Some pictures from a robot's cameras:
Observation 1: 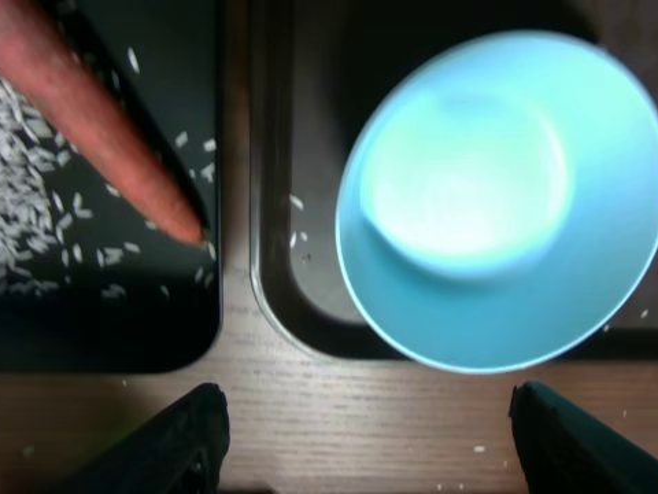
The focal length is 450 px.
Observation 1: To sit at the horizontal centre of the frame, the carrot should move right.
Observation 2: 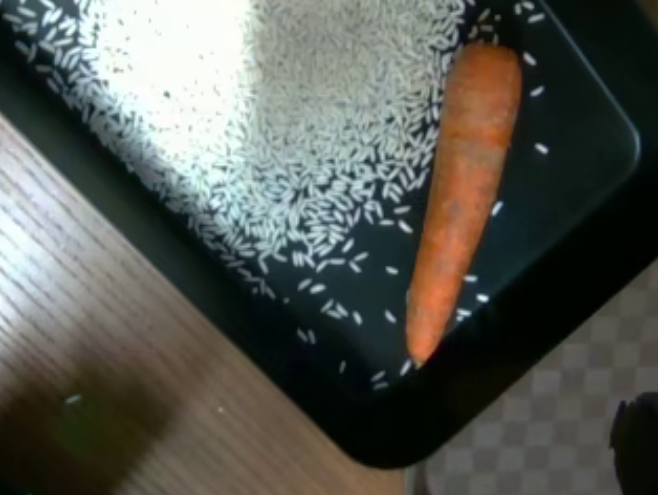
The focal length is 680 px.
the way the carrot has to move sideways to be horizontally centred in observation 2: left.
